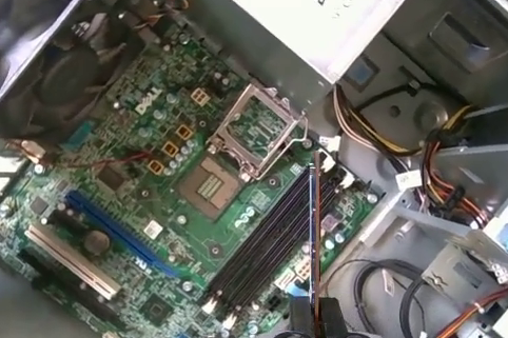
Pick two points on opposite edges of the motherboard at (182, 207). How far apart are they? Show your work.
Actual size ≈ 24.7 cm
Endpoints: (91, 328), (270, 92)
Size in the image = √((270 - 91)² + (328 - 92)²) = 296 px
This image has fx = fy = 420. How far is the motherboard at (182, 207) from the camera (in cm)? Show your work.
Depth = focal length × actual size / size in the image = 420 × 24.7 / 296 = 35.0 cm
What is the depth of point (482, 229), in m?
0.21
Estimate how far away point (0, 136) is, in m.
0.22
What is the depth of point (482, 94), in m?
0.31
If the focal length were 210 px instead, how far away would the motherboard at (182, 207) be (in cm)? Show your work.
Depth = focal length × actual size / size in the image = 210 × 24.7 / 296 = 17.5 cm
